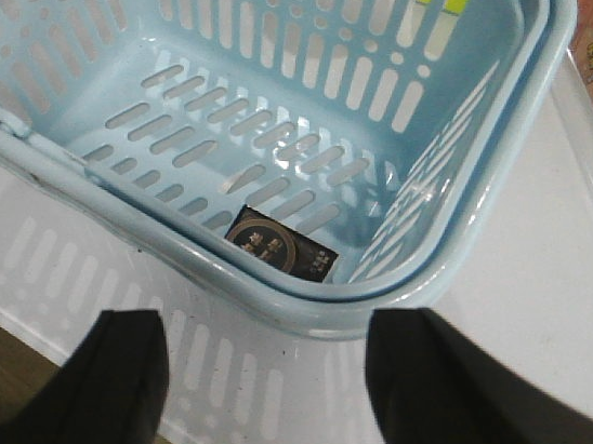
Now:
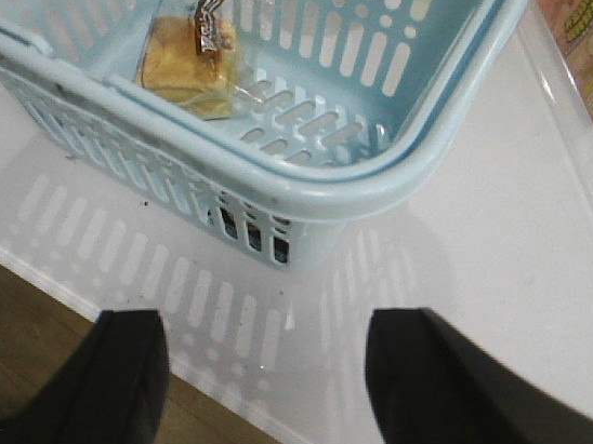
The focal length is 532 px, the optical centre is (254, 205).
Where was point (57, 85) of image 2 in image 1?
[32, 175]
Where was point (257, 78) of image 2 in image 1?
[257, 107]
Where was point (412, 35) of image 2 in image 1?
[426, 74]
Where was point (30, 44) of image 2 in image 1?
[2, 124]
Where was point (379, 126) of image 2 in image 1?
[387, 163]
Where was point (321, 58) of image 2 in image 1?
[326, 90]
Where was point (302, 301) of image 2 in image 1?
[306, 359]
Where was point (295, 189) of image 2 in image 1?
[301, 310]
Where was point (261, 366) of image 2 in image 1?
[262, 436]
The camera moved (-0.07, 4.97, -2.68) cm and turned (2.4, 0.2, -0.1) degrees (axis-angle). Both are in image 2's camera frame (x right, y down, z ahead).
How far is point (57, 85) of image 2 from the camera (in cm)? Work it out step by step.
In image 1: (32, 175)
Lens distortion: small
With the camera's turn undone = (32, 175) rotated by (-2.4, -0.2, 0.1) degrees = (30, 197)
Shift in y = 197 - 85 = 112 px
Pixels from centre = 197 - 205 = -8 px
Depth = (focal length * move down - pixels from centre * move ahead) / shift = (532 * 4.97 - (-8) * (-2.68)) / 112 = (2644.04 - 21.44) / 112 = 2622.6 / 112 = 23.4 cm
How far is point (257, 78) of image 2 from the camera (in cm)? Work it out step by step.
In image 1: (257, 107)
Lens distortion: small
With the camera's turn undone = (257, 107) rotated by (-2.4, -0.2, 0.1) degrees = (255, 130)
Shift in y = 130 - 78 = 52 px
Pixels from centre = 130 - 205 = -75 px
Depth = (focal length * move down - pixels from centre * move ahead) / shift = (532 * 4.97 - (-75) * (-2.68)) / 52 = (2644.04 - 201) / 52 = 2443.04 / 52 = 47.0 cm
